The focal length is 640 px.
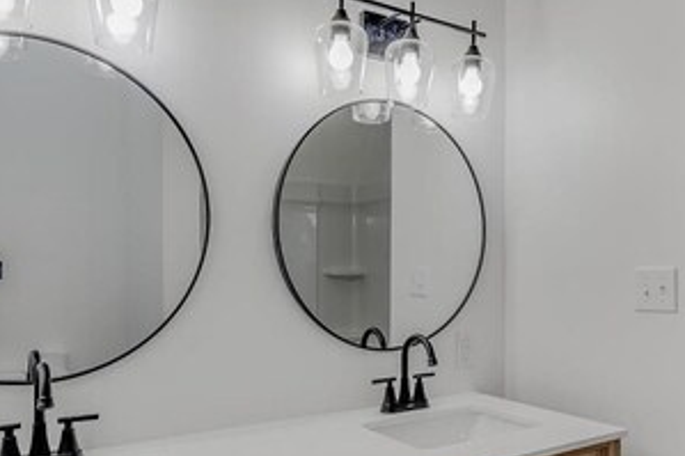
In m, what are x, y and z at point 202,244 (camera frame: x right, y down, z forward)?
(-0.34, 0.05, 1.62)

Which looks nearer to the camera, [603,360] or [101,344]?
[101,344]

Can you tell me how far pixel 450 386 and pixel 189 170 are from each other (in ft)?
3.38

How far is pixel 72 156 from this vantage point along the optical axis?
1.51m

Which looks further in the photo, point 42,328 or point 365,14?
point 365,14

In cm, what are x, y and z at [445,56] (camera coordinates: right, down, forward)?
(34, -54, 208)

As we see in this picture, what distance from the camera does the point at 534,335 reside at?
2.03 metres

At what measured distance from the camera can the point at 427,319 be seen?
6.49 feet

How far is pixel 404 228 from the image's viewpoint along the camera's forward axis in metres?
1.98

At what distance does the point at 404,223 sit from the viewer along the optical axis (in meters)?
1.98

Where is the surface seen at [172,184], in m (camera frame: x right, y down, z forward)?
(-0.40, -0.10, 1.60)

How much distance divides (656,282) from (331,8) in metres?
1.18

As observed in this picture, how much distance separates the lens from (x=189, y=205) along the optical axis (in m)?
1.62

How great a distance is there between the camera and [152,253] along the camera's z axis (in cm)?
157

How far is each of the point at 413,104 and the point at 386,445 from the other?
3.29 feet

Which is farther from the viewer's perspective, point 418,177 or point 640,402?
point 418,177

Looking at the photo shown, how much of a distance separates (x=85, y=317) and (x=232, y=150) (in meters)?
0.54

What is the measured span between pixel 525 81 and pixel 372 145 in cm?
60

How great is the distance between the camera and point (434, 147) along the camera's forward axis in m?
2.04

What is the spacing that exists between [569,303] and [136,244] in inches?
49.1

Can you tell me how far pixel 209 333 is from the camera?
162cm
